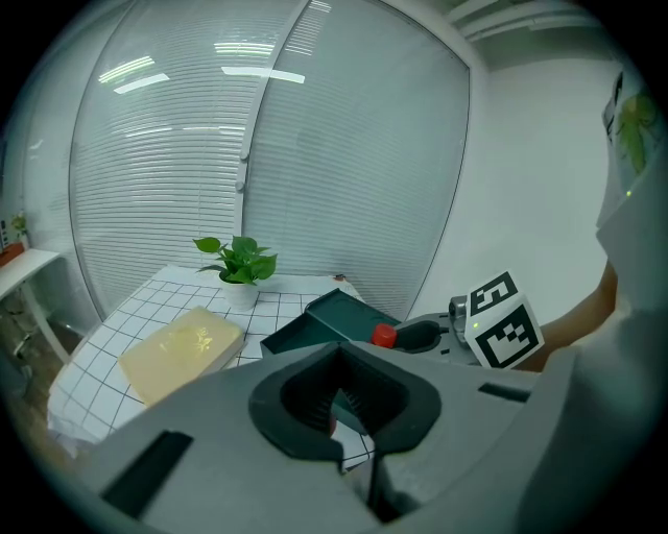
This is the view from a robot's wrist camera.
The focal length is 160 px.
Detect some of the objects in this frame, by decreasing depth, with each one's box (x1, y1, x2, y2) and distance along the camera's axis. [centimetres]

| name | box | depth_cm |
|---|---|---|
| dark green box | [261, 289, 400, 434] | 36.6 |
| green potted plant | [193, 236, 278, 311] | 35.5 |
| red bottle cap | [372, 323, 397, 348] | 18.9 |

